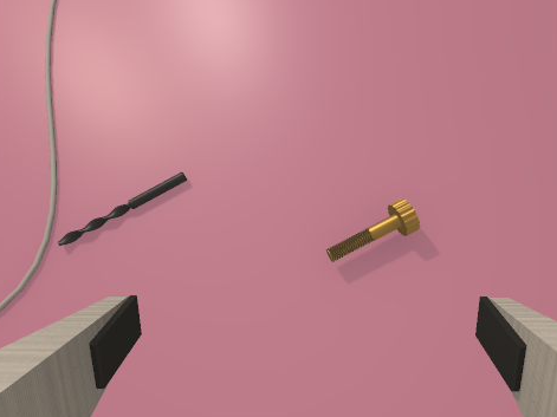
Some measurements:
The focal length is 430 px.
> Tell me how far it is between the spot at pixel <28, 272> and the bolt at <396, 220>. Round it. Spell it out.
twenty centimetres
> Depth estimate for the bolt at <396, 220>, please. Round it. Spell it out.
twenty-two centimetres
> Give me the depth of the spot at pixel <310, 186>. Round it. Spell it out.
twenty-five centimetres
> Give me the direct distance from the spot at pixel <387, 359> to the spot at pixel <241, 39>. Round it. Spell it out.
twenty-two centimetres
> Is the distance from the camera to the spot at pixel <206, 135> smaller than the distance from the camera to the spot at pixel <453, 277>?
no
